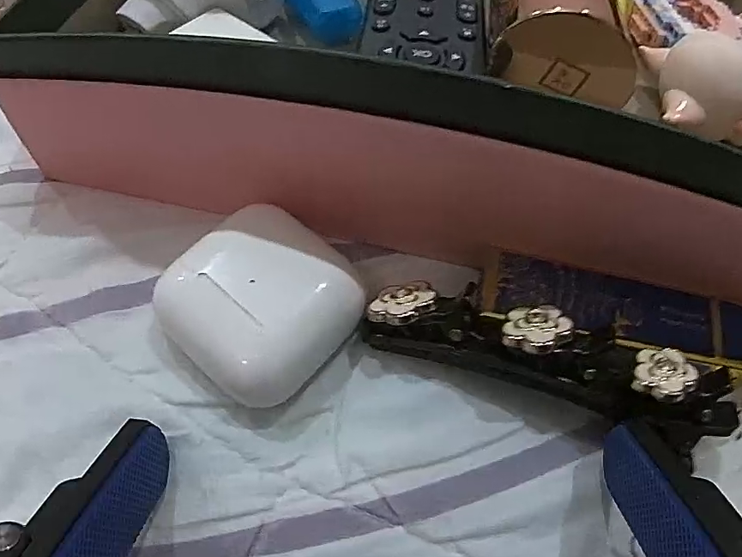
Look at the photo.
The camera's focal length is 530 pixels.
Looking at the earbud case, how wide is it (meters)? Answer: 0.041 metres.
